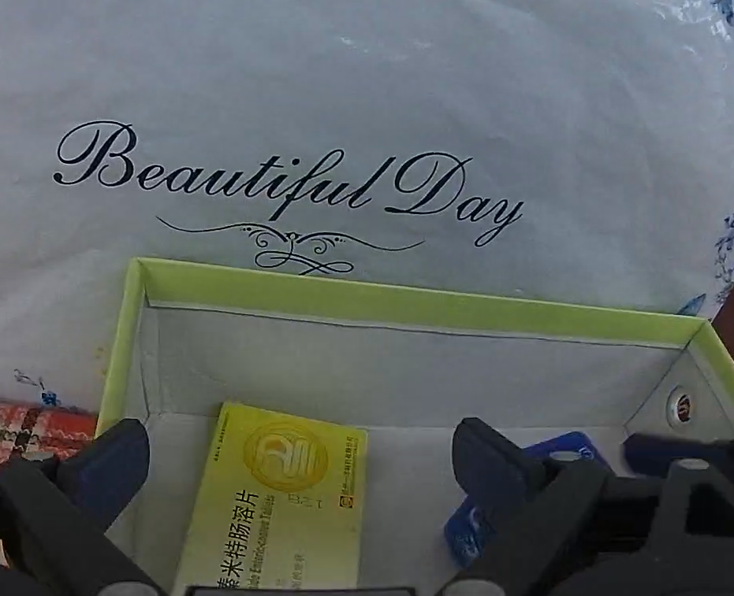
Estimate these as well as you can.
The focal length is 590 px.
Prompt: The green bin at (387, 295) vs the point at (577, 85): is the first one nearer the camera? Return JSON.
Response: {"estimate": false}

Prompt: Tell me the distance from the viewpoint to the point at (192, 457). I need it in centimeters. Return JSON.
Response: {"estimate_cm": 23.8}

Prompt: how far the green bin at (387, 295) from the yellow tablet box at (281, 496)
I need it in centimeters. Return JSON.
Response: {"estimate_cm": 8.9}

